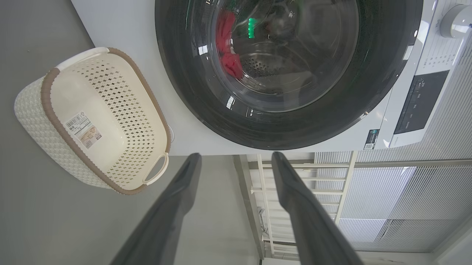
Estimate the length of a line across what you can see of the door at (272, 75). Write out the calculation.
True size ≈ 46.5 cm
Edges: (167, 75), (399, 75)
Size in the image = 399 − 167 = 232 px
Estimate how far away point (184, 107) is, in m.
0.483
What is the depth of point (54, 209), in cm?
37.6
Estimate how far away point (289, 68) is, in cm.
44.0
